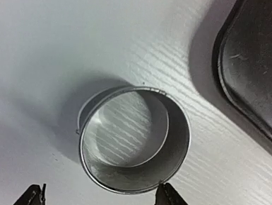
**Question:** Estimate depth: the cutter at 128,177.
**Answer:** 6.8 in

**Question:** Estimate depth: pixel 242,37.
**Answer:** 7.4 in

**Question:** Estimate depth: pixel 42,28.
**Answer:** 6.0 in

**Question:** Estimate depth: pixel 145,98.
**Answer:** 7.0 in

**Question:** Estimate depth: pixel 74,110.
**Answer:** 6.6 in

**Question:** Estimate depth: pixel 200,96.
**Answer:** 7.4 in

